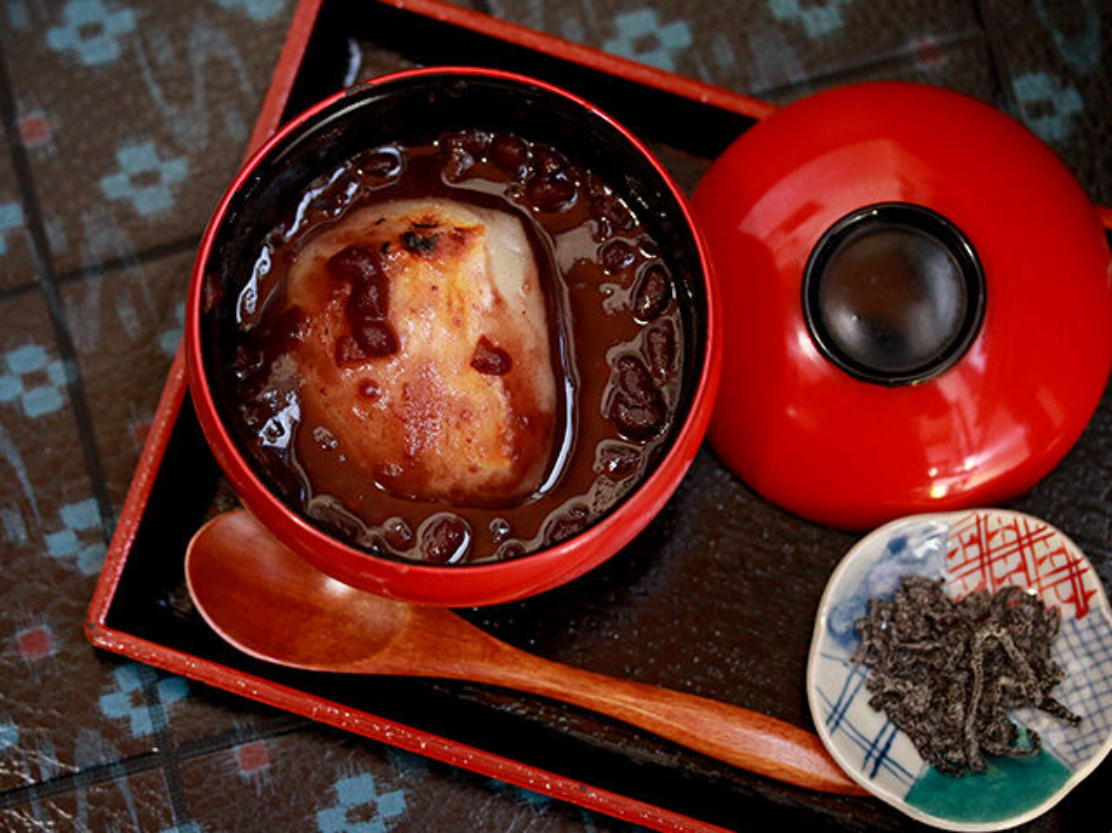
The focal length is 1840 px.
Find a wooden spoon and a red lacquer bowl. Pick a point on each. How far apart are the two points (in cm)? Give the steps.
Wooden spoon: pixel (457, 647), depth: about 45.9 cm
Red lacquer bowl: pixel (421, 120), depth: about 42.3 cm
Difference in the image plane: about 12.6 cm
Depth difference = 45.9 - 42.3 = 3.6 cm
Distance = sqrt(difference in the image plane^2 + depth difference^2) = sqrt(12.6^2 + 3.6^2) = 13.1 cm
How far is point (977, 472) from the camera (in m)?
0.435
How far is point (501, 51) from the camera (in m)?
0.483
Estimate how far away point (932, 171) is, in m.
0.427
